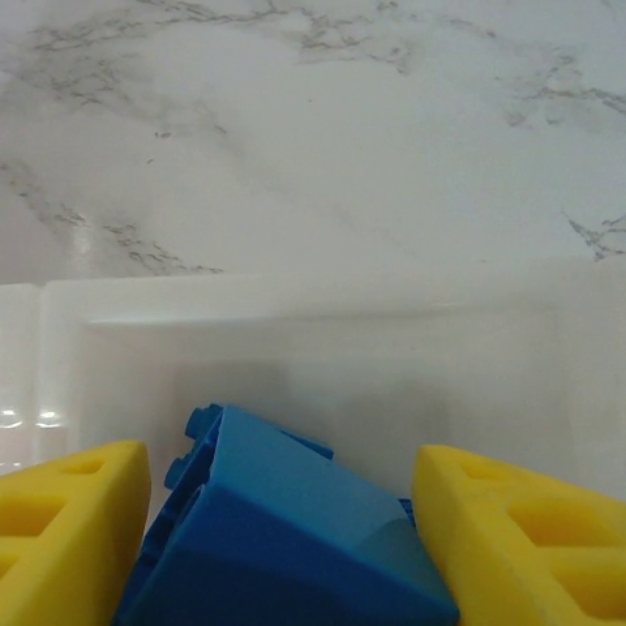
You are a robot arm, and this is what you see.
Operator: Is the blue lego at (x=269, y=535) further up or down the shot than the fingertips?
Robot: down
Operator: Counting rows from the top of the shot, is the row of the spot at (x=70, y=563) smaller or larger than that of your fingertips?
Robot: larger
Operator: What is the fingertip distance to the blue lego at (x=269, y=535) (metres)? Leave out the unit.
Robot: 0.032
